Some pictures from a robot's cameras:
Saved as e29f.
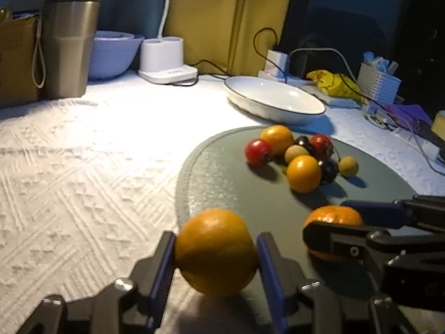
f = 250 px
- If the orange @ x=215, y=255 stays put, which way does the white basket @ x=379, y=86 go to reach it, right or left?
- Left.
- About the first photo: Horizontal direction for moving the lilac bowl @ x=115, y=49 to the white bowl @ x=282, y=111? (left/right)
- Right.
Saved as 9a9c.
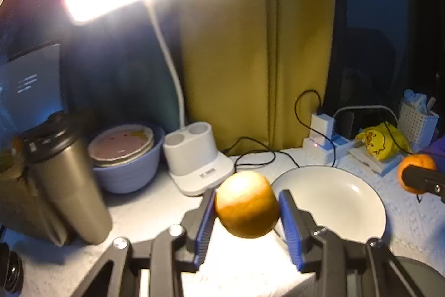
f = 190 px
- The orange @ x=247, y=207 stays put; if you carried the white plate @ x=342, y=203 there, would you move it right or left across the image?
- Left.
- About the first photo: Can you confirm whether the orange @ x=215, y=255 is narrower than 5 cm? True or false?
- True.
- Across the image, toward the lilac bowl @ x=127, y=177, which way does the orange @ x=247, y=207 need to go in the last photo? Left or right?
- Left.
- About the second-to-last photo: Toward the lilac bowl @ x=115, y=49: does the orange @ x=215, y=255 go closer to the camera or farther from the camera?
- Farther.
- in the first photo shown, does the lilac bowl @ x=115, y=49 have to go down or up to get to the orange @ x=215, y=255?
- Down.
